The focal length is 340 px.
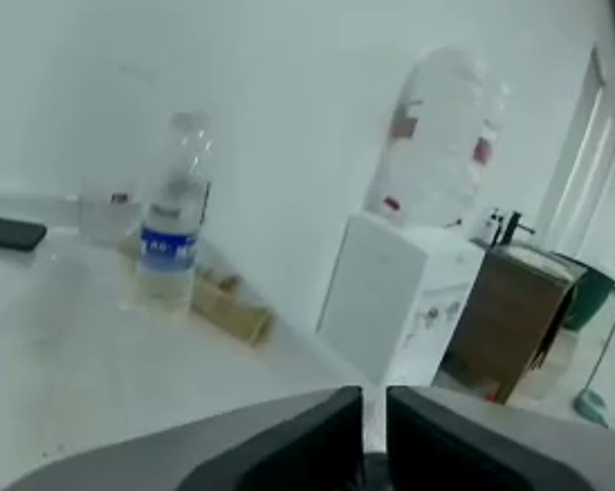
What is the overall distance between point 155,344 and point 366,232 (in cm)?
61.5

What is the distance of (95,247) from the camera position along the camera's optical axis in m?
0.495

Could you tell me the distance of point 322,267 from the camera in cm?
93.1

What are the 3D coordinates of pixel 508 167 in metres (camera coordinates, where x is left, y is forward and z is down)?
(-0.936, 1.380, -0.369)

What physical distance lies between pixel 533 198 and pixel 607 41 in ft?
5.617

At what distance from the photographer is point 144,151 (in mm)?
558

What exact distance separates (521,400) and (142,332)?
193.6 centimetres

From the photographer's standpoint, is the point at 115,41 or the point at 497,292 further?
the point at 497,292

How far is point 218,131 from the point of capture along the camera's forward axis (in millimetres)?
619

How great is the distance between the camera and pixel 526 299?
1249mm

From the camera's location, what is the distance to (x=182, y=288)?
0.380 meters

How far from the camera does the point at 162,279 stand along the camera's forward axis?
1.179 feet

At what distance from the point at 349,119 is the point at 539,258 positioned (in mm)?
1194

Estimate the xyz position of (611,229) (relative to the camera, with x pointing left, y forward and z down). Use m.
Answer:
(-4.367, 3.697, -0.168)

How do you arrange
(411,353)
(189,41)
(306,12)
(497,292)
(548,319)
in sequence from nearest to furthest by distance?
(189,41) → (306,12) → (411,353) → (548,319) → (497,292)

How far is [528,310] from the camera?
4.078 ft

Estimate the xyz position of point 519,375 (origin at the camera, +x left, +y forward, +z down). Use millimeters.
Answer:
(-921, 1277, 605)

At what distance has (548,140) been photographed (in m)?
1.585

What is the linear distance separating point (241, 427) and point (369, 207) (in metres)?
0.869

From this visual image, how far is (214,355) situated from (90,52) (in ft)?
1.556

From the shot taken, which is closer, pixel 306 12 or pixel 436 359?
pixel 306 12

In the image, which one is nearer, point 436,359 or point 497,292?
point 436,359

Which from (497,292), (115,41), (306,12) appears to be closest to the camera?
(115,41)
